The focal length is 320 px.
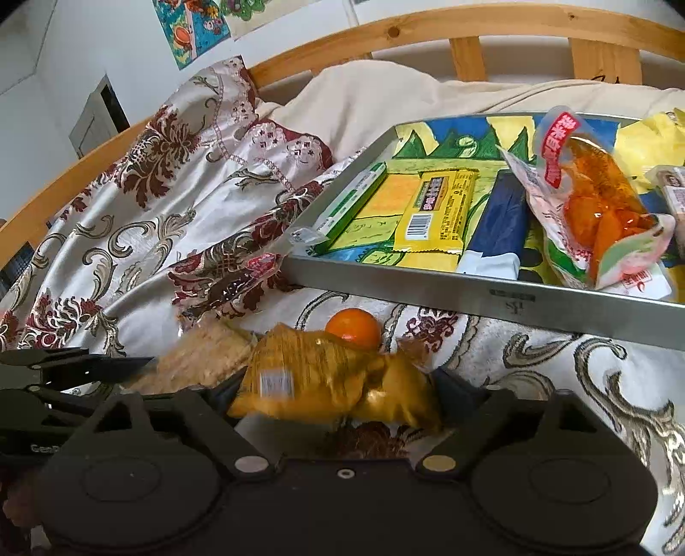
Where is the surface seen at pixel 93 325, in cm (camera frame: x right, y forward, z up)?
(-23.1, 22.4, -2.7)

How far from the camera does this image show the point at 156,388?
181 mm

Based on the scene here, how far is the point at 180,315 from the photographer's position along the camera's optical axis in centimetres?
24.8

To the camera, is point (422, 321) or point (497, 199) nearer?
point (422, 321)

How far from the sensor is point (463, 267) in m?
0.187

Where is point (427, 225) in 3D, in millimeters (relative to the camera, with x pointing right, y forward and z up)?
(59, 227, 51)

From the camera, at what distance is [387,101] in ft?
1.275

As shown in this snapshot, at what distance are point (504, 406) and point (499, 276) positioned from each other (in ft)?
0.353

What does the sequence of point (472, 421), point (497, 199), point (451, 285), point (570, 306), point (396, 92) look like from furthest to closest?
point (396, 92)
point (497, 199)
point (451, 285)
point (570, 306)
point (472, 421)

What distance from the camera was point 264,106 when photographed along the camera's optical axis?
1.573ft

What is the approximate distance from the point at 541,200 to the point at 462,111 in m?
0.237

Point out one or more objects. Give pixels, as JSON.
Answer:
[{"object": "gold pouch", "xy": [326, 377]}]

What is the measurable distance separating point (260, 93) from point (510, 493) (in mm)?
745

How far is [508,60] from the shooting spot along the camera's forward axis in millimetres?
343

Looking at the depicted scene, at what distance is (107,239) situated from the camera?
333 mm

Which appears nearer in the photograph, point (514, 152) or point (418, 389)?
point (418, 389)

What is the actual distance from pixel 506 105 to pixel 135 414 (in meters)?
0.433

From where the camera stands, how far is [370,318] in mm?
191
